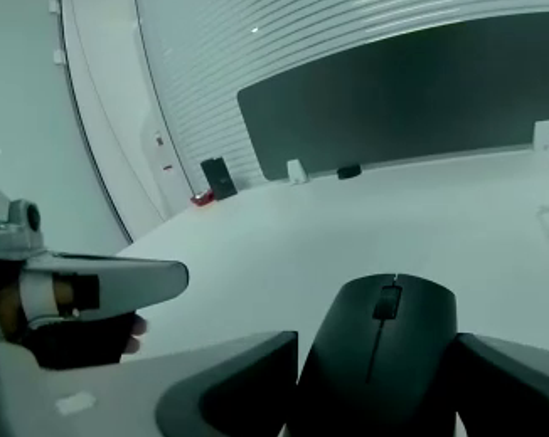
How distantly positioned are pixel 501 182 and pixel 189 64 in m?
0.823

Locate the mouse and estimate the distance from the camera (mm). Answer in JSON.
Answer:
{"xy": [374, 414], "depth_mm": 72}

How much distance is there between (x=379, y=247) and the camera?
0.807 ft

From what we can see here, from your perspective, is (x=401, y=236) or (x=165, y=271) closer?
(x=165, y=271)

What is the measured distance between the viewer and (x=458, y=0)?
27.7 centimetres

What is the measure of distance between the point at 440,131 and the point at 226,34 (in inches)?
22.47

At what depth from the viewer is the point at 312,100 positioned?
50.7cm

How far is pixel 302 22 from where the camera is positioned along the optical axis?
471mm

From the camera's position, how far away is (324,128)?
0.522 meters

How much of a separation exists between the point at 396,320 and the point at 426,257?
5.39 inches

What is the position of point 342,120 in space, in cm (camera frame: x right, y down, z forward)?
(12.9, -20.2, 48.9)

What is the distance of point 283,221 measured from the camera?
43.1 cm

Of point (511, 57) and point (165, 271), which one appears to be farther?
point (511, 57)

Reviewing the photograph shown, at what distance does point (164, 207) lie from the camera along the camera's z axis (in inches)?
88.97

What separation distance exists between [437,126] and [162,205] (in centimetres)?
224.1

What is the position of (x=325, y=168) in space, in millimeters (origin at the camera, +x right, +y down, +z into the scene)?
(112, -113, 569)

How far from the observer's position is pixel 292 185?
24.66 inches

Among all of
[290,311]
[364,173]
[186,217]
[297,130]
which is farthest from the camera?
[186,217]
